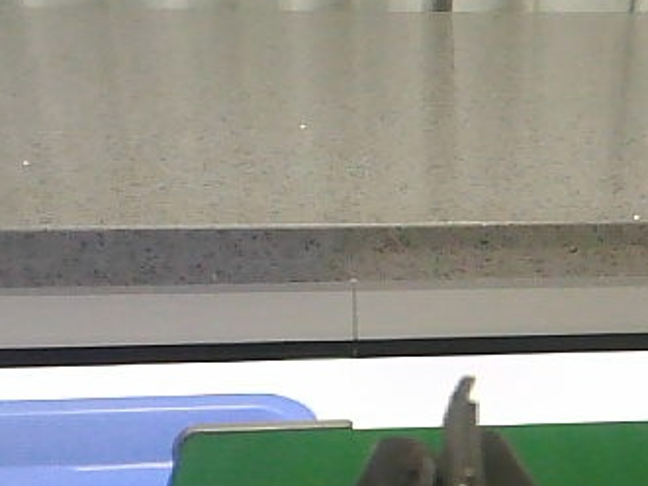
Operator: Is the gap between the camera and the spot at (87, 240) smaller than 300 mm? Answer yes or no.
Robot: No.
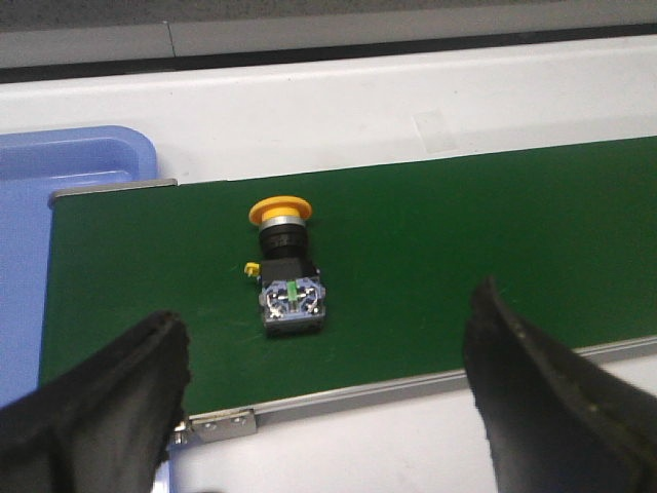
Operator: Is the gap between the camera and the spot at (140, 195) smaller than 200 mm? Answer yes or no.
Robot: No.
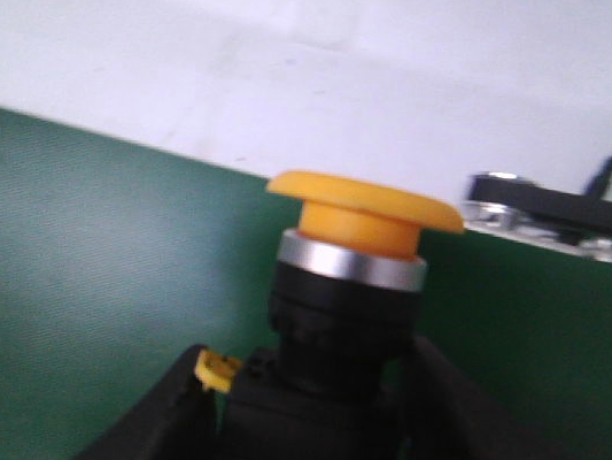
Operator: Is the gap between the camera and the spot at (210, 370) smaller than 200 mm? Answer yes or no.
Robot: Yes.
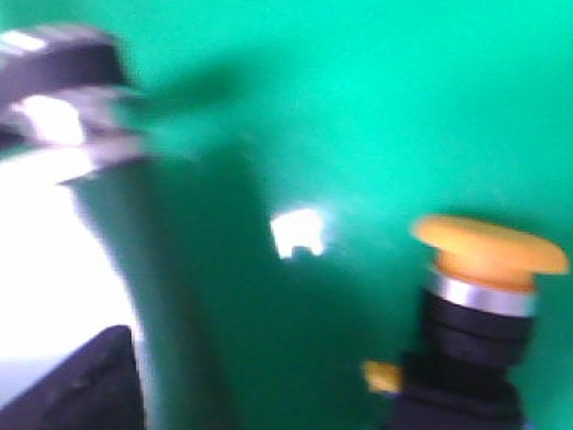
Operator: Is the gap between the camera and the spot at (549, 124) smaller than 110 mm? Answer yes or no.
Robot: No.
